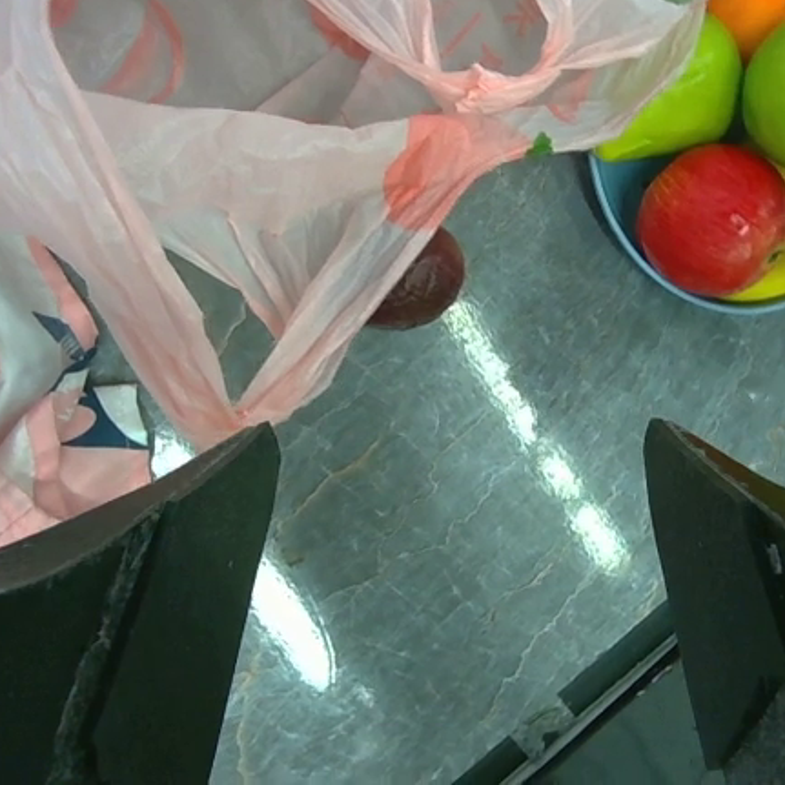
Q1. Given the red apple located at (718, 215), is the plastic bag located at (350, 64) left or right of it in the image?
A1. left

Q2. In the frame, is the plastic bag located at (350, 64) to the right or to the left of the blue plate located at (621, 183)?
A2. left

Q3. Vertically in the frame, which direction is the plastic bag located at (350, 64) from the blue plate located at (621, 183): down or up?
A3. up

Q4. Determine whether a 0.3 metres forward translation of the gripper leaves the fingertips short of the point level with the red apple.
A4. no

